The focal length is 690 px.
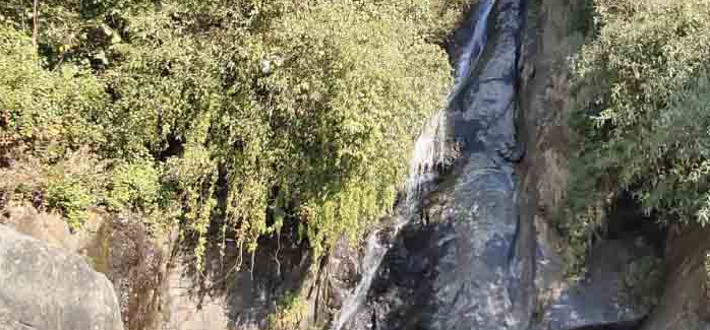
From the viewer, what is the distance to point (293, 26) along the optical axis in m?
12.8

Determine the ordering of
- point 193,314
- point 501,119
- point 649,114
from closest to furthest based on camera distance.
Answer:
1. point 649,114
2. point 193,314
3. point 501,119

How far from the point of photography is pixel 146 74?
13.2 metres

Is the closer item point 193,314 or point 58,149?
point 58,149

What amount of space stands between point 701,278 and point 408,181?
786cm

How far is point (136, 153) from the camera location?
12.8 m

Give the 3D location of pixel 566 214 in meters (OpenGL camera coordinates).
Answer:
(4.21, -0.99, -13.33)

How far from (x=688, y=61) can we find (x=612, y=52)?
1770 millimetres

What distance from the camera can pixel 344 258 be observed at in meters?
15.3

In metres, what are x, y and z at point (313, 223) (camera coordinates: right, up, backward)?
(-0.75, -1.14, -13.53)

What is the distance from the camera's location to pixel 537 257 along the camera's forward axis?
13.7m

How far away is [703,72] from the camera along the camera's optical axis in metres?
11.1

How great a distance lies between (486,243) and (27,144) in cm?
871

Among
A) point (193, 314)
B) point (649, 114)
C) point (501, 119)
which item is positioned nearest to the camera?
point (649, 114)

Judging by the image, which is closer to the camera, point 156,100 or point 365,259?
point 156,100

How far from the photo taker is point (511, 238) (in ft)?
48.9

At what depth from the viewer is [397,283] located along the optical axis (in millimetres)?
14754

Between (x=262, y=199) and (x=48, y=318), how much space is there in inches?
226

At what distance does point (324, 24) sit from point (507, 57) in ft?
30.6

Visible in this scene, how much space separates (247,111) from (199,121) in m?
0.83

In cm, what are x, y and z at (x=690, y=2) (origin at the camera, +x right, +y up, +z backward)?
(633, 311, -1235)

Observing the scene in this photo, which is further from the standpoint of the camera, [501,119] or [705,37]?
[501,119]

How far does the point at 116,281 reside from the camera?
11.0m
